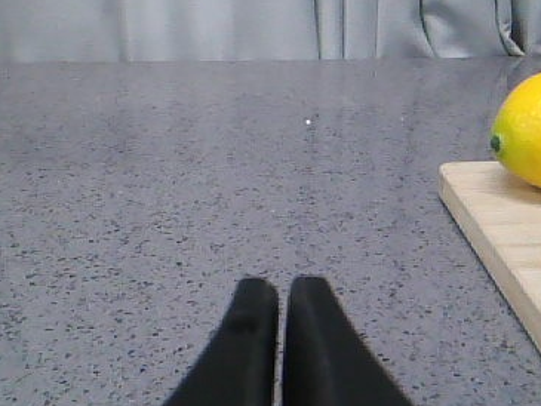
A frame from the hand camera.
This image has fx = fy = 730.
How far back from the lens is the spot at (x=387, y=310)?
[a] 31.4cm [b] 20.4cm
a
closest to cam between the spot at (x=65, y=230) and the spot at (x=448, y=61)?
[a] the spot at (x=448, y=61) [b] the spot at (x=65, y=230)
b
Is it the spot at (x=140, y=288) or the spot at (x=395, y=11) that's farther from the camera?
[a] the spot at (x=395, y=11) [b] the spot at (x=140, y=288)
a
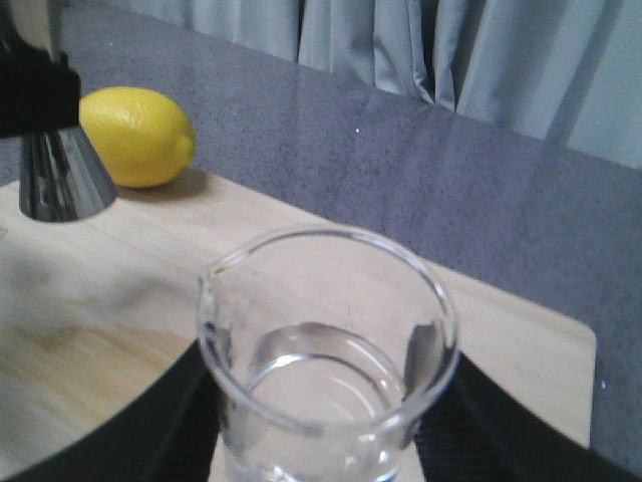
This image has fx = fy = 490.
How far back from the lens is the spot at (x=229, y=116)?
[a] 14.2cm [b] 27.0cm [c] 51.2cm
c
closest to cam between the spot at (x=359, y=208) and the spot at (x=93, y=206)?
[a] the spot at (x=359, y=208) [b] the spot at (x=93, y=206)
b
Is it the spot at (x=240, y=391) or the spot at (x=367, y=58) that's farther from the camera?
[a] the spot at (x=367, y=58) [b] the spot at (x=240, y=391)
a
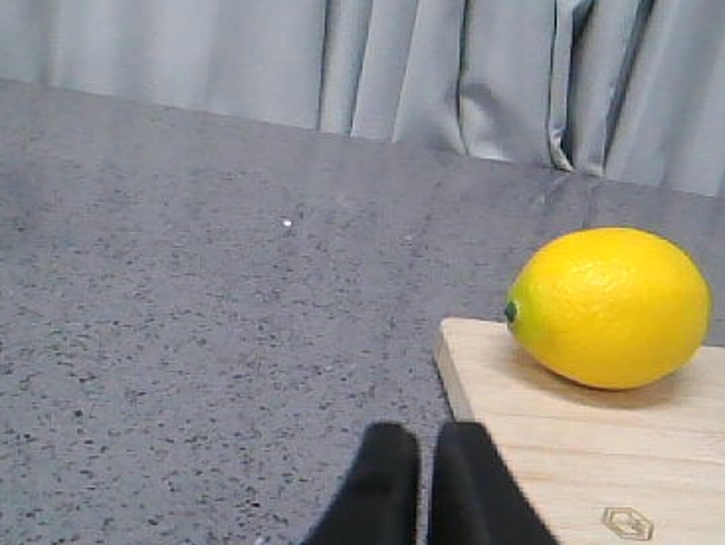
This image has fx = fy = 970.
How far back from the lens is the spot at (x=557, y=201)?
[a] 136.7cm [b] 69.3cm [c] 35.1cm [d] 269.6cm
b
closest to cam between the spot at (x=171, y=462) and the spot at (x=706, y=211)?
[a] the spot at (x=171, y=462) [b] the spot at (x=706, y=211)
a
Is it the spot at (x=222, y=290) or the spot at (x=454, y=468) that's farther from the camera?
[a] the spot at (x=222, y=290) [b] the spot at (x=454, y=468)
a
